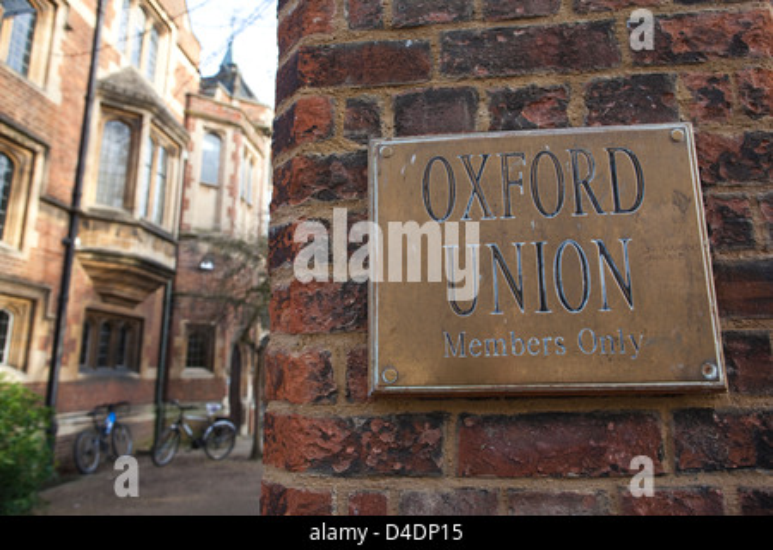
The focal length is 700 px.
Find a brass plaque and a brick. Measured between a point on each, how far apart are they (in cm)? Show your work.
Brass plaque: pixel (541, 265), depth ≈ 76.0 cm
Brick: pixel (557, 444), depth ≈ 74.9 cm
Difference in the image plane ≈ 19.1 cm
Depth difference = 76.0 - 74.9 = 1.1 cm
Total distance = √(difference in the image plane² + depth difference²) = √(19.1² + 1.1²) = 19.1 cm
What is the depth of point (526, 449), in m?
0.75
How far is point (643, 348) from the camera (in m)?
0.75
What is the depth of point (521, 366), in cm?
75.4
